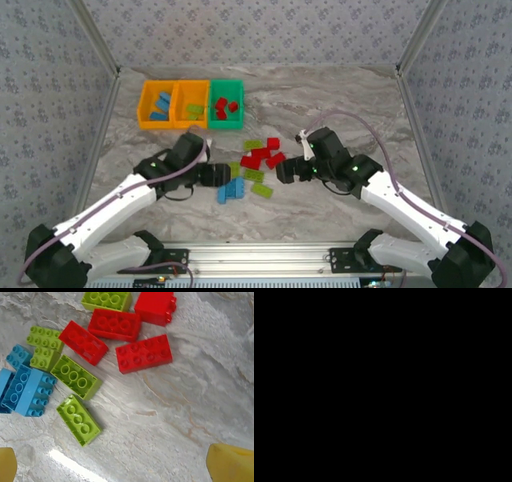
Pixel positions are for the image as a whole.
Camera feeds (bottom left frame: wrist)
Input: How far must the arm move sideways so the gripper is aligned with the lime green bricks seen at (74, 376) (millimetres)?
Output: Roughly 46 millimetres left for the lime green bricks seen at (74, 376).
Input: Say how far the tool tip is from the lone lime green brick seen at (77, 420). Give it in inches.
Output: About 6.6 inches.
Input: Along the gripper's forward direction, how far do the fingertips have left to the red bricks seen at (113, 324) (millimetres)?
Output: Around 193 millimetres to go.
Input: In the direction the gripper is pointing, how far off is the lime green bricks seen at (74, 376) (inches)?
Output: 6.7 inches more.
